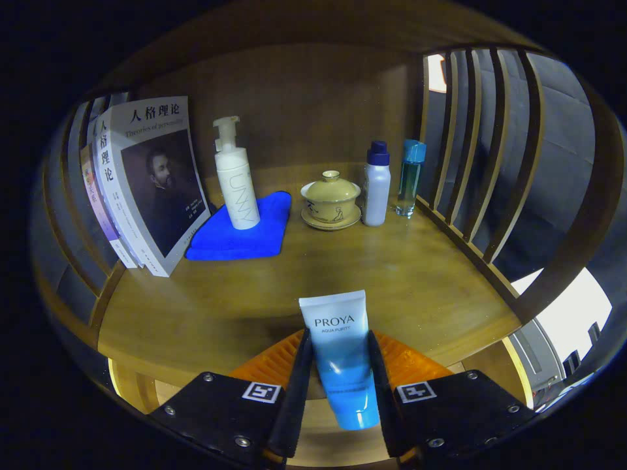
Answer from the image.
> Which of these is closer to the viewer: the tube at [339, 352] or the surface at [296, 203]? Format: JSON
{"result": "tube at [339, 352]"}
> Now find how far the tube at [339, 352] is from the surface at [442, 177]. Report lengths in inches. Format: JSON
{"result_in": 11.7}
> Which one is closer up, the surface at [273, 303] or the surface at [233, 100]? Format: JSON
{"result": "surface at [273, 303]"}
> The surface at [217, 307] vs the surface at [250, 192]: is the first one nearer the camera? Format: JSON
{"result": true}
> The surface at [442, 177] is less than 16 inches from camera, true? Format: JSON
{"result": true}
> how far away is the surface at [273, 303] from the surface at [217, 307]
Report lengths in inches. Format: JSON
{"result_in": 2.4}
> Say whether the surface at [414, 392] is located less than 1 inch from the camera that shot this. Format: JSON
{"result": false}
